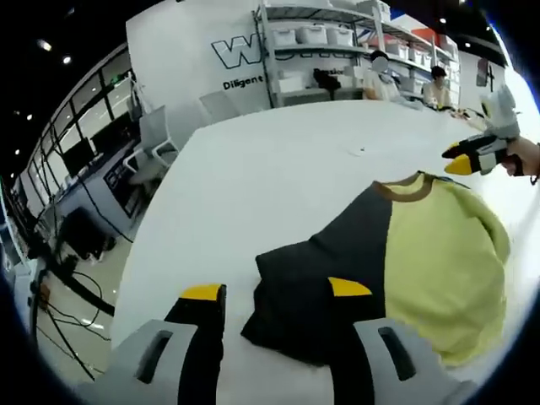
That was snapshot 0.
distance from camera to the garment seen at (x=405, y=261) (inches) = 6.0
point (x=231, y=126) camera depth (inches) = 26.6
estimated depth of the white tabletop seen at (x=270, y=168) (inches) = 13.7
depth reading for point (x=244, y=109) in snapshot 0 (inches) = 86.6
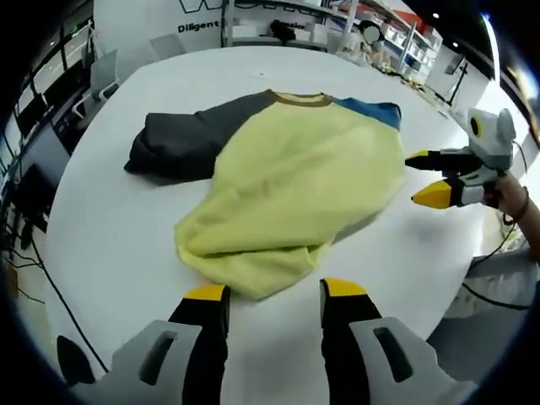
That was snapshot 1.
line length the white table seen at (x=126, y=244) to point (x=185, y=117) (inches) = 7.6
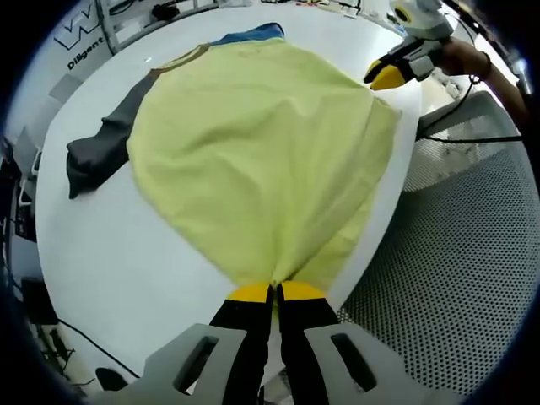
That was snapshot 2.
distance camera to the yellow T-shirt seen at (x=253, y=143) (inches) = 6.4
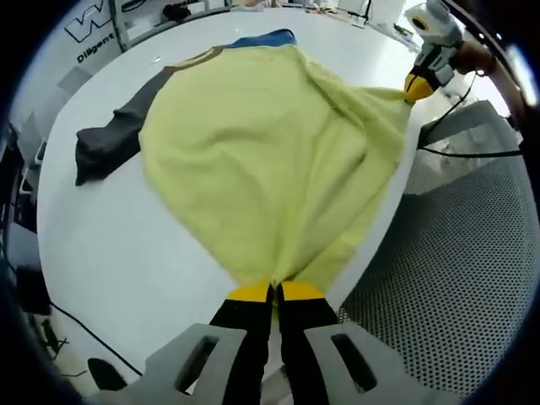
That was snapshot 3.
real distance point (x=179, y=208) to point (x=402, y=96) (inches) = 12.5
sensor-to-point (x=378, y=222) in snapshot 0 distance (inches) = 8.0
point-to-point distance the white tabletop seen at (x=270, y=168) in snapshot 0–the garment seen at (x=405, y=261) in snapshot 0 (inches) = 11.1
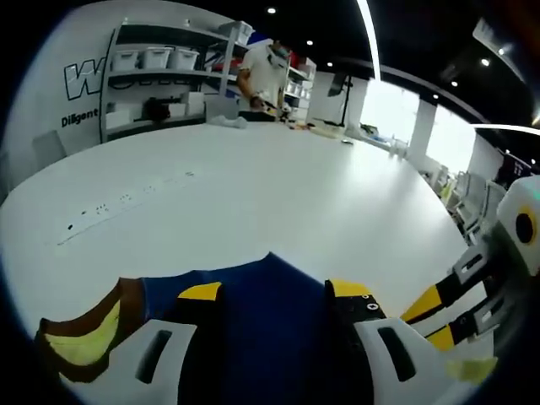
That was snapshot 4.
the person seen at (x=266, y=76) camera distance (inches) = 45.7
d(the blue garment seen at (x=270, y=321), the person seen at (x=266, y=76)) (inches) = 59.4
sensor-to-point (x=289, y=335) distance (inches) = 3.7
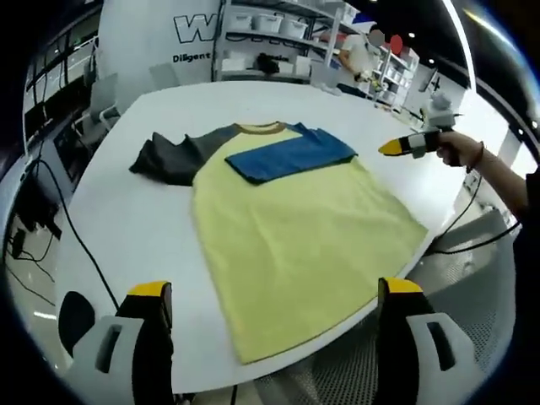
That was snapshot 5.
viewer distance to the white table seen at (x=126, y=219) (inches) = 7.5
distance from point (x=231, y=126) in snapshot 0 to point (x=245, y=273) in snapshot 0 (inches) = 25.1
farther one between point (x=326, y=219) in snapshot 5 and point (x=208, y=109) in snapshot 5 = point (x=208, y=109) in snapshot 5
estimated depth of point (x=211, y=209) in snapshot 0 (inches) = 11.1
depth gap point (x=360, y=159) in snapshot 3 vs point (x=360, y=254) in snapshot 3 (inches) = 1.1
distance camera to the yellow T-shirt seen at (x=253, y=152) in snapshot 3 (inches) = 6.4
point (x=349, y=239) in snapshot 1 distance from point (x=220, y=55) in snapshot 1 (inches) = 30.7
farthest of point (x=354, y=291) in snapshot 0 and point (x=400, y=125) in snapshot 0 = point (x=400, y=125) in snapshot 0
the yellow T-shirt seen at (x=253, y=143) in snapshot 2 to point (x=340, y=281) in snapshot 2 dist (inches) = 5.7
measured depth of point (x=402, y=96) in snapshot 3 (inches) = 7.0
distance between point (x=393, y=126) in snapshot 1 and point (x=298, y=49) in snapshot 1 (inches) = 34.0
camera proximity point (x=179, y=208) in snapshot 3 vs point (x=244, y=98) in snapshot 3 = point (x=179, y=208) in snapshot 3
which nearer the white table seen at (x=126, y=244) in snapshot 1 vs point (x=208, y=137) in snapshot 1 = white table seen at (x=126, y=244) in snapshot 1
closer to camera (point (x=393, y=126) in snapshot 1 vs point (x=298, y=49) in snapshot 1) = point (x=393, y=126) in snapshot 1
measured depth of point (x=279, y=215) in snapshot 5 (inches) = 9.5
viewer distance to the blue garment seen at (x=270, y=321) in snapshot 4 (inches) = 4.0
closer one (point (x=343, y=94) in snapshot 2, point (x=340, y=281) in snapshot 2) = point (x=340, y=281) in snapshot 2
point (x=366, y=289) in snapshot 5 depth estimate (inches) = 7.1
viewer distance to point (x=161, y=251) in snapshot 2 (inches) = 4.9
